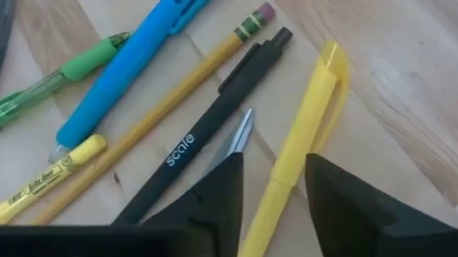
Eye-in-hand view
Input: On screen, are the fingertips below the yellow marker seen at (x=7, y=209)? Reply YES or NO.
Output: NO.
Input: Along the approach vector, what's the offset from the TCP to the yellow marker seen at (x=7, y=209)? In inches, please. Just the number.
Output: 1.7
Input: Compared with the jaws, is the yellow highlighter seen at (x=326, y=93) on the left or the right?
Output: right
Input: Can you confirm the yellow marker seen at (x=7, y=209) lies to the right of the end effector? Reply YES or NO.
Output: NO.
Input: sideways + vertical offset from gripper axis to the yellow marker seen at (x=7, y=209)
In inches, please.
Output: 5.8 left, 2.2 down
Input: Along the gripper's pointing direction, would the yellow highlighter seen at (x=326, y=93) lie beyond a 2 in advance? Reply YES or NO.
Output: NO.
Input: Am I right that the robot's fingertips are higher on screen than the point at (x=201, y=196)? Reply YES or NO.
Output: YES.
